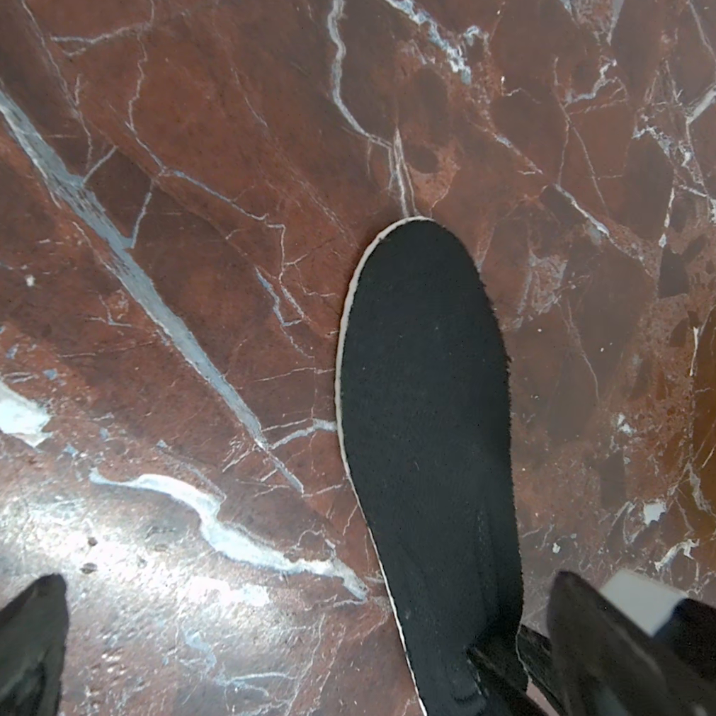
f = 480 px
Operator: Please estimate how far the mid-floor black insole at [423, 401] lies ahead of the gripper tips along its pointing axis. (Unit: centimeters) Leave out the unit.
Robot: 9.9
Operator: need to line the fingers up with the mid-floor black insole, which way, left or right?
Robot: right
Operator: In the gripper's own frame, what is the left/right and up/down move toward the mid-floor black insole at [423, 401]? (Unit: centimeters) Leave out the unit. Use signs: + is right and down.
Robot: 4.6, 2.4
